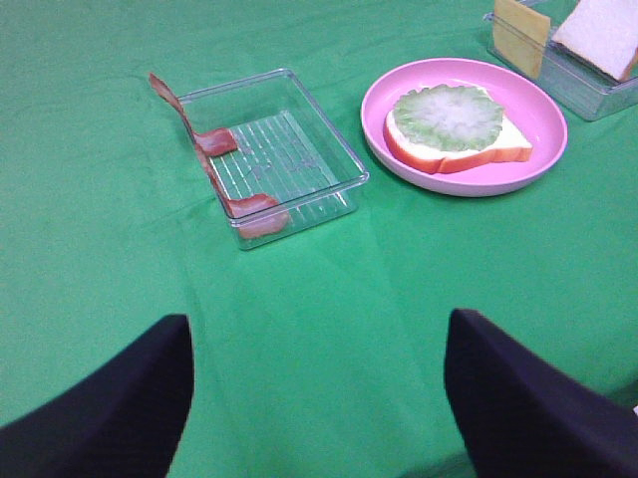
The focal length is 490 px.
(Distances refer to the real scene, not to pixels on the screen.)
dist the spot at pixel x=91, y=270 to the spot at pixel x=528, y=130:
459 millimeters
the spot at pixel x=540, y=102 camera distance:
542 millimeters
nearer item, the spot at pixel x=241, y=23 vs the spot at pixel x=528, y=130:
The spot at pixel x=528, y=130
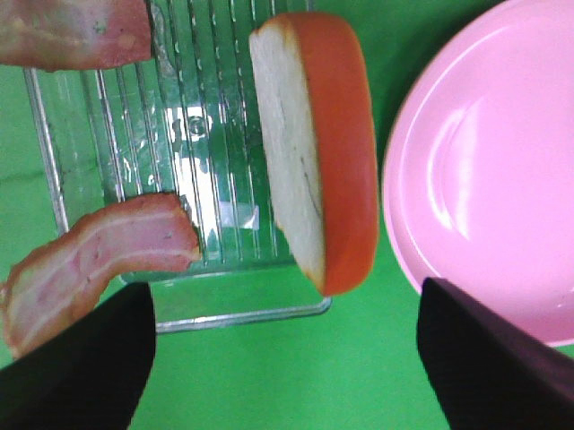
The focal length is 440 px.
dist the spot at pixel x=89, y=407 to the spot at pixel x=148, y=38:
205 millimeters
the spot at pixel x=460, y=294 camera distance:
107 millimeters
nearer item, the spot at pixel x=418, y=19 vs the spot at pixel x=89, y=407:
The spot at pixel x=89, y=407
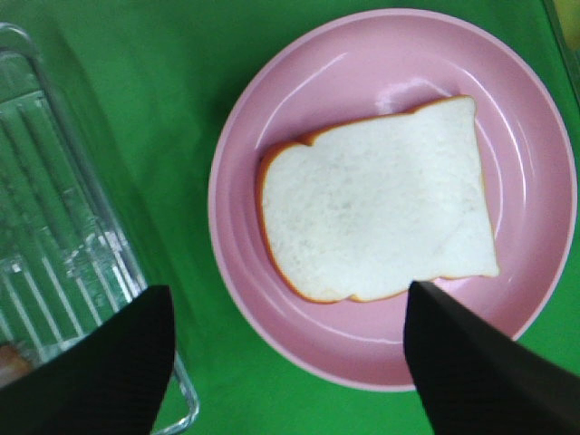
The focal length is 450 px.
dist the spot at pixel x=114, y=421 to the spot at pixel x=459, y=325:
69 millimeters
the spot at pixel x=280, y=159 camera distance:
237 millimeters
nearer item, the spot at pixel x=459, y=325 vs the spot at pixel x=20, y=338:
The spot at pixel x=459, y=325
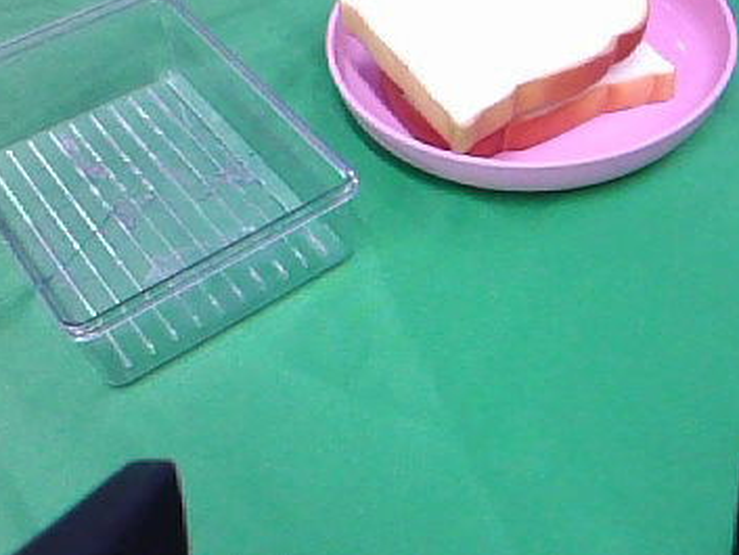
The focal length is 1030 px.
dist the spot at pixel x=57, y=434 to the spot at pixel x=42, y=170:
158 millimeters
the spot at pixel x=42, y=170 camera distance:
532 millimeters
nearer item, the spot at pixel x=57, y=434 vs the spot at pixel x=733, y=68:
The spot at pixel x=57, y=434
